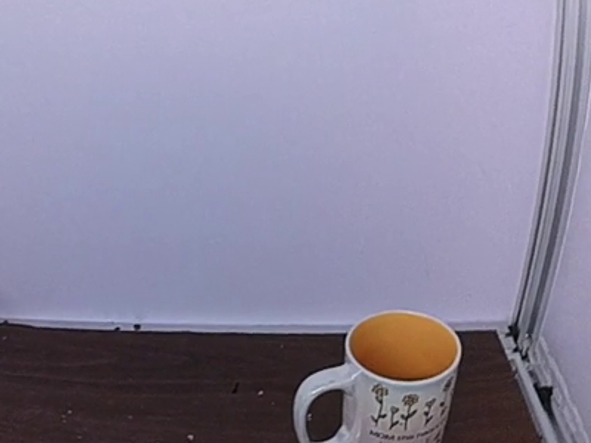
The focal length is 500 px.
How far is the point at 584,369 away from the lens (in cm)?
44.2

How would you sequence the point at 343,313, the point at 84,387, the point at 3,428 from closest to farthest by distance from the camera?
the point at 3,428 < the point at 84,387 < the point at 343,313

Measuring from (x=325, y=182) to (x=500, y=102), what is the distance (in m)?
0.202

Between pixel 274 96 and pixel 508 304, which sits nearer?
pixel 274 96

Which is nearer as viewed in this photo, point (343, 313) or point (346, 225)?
point (346, 225)

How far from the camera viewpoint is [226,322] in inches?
23.38

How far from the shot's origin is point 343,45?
18.46 inches

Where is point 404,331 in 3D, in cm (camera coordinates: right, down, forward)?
(8.8, 8.8, 39.3)

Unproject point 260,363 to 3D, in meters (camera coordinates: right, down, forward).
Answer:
(-0.037, 0.152, 0.519)

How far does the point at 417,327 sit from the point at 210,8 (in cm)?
35.3

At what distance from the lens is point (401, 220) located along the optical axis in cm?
53.7

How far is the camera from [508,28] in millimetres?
449

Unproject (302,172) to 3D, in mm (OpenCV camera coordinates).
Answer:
(7, -51, 522)

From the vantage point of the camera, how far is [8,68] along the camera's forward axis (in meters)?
0.487

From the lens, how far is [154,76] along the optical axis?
1.603 ft

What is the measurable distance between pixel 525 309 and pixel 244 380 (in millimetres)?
342

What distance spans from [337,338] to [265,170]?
0.670 feet

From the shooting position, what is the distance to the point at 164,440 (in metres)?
0.421

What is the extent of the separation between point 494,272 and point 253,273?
281mm

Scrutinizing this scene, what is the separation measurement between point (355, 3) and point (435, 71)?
0.336 ft

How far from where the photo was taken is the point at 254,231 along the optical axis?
1.805 ft

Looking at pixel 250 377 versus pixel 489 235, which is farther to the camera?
pixel 489 235

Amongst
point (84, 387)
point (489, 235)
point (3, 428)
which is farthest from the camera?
point (489, 235)
